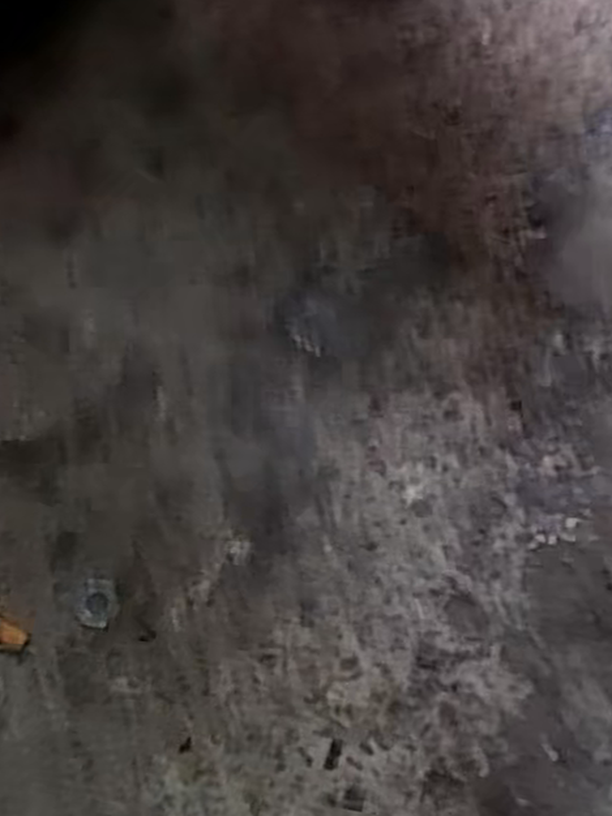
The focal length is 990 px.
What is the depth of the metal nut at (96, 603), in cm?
53.1
